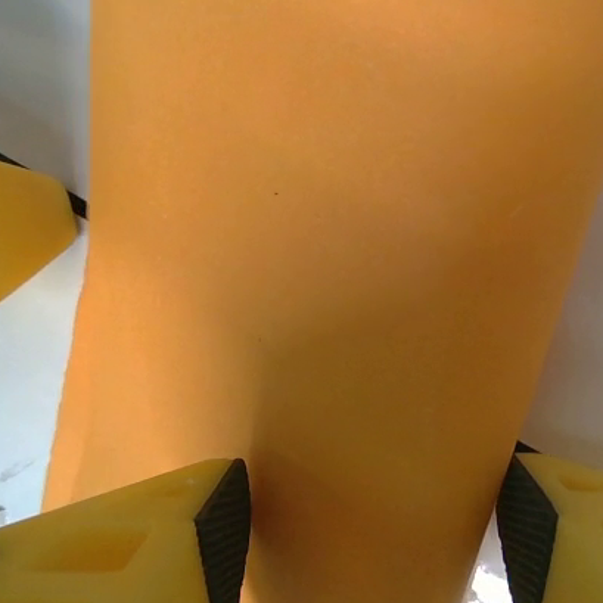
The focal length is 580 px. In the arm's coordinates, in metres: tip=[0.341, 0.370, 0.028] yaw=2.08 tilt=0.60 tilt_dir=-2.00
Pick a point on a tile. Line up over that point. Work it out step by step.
Tile: at (12, 74)
Where the gripper would land: (373, 486)
Error right in the picture ≈ -0.096 m
Error up in the picture ≈ 0.085 m
Picture right, in the arm's axes = (cos(yaw), sin(yaw)) = (cos(2.08), sin(2.08)) = (-0.487, 0.873)
Picture up, in the arm's axes = (-sin(yaw), cos(yaw)) = (-0.873, -0.487)
Move = error right × picture right + error up × picture up = -0.096 × (-0.487, 0.873) + 0.085 × (-0.873, -0.487) = (-0.027, -0.125) m
Goal = tip + move = (0.341, 0.370) + (-0.027, -0.125) = (0.314, 0.245) m
Length of the move = √((-0.027)² + (-0.125)²) = 0.128 m
Already lined up (within 0.02 m)? 0.128 ≥ 0.02, so no
